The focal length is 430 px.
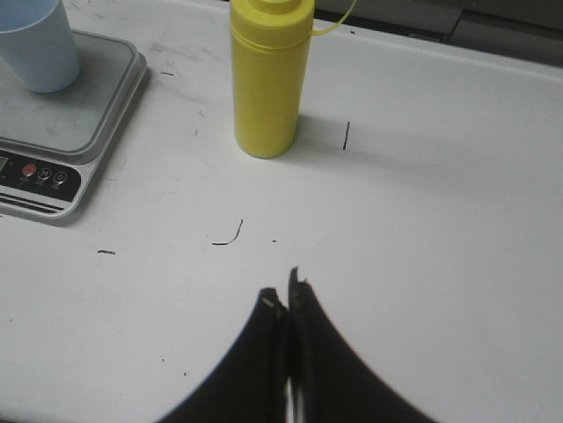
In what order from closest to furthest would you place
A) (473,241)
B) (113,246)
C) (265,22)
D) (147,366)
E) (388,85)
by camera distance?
(265,22), (147,366), (113,246), (473,241), (388,85)

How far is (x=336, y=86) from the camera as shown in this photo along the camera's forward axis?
0.498 meters

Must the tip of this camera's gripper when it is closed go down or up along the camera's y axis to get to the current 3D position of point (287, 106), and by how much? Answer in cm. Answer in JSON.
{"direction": "up", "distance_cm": 11.5}

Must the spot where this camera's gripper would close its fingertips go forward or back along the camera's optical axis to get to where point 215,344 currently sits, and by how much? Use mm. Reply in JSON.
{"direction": "forward", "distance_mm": 237}

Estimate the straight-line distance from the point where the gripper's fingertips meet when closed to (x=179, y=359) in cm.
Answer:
26.1

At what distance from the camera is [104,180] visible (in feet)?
1.358

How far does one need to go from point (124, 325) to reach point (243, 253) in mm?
114

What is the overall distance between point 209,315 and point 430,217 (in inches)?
9.06

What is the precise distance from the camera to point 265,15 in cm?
30.2

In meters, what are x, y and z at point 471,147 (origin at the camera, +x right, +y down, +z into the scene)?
(0.208, -0.058, 0.471)

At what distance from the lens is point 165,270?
37.9 cm

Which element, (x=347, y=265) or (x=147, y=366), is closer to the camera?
(x=147, y=366)

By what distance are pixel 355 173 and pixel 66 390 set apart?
1.036ft

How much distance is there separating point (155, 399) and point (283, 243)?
164 millimetres

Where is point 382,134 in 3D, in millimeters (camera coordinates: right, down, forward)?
(112, -72, 471)

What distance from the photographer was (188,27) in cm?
52.1

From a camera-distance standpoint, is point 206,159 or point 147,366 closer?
point 147,366

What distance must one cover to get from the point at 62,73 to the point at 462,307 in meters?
0.414

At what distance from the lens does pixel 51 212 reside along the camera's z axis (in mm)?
376

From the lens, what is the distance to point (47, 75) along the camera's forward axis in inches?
15.19

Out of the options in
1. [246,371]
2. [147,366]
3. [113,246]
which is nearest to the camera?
[246,371]

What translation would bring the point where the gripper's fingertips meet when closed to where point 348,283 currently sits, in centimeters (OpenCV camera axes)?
(6.0, 4.1, 27.1)

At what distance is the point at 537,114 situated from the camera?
50.0cm

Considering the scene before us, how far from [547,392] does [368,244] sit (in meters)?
0.185

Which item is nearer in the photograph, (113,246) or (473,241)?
(113,246)

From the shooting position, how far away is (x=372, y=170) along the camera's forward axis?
0.448 meters

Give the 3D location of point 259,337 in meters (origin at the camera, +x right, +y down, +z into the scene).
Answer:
(-0.004, 0.027, 0.085)
